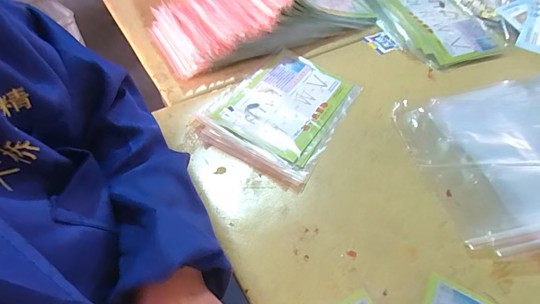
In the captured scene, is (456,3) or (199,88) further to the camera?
(456,3)

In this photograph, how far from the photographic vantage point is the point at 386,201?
0.40m

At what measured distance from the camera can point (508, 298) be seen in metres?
0.34

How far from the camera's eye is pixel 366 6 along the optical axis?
2.216 feet

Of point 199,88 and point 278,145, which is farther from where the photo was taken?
point 199,88

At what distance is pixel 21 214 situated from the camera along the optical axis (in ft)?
0.58

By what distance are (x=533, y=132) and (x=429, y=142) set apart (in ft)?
0.50

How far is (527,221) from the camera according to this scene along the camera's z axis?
0.37 meters

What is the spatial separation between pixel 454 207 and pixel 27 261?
0.43 m

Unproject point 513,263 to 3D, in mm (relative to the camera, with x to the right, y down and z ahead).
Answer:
(269, 123, 356)

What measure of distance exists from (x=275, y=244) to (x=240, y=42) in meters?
0.33

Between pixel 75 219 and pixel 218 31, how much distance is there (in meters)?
0.39

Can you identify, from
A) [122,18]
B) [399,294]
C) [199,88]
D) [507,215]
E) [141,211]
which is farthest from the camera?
[122,18]

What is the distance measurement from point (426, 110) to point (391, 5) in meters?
0.28

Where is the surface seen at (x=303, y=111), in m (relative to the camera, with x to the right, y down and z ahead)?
(0.050, -0.062, 0.485)

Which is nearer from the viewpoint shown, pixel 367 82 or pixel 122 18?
pixel 367 82

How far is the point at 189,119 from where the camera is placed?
45.4 centimetres

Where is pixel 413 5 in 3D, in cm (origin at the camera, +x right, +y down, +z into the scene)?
(29.4, -30.1, 66.3)

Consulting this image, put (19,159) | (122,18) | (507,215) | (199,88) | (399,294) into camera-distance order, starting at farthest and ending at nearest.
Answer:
(122,18) → (199,88) → (507,215) → (399,294) → (19,159)

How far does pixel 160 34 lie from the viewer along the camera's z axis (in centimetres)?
55.8

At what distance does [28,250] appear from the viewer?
168 mm

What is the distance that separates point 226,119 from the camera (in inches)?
17.98

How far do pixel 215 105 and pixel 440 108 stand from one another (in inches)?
13.58
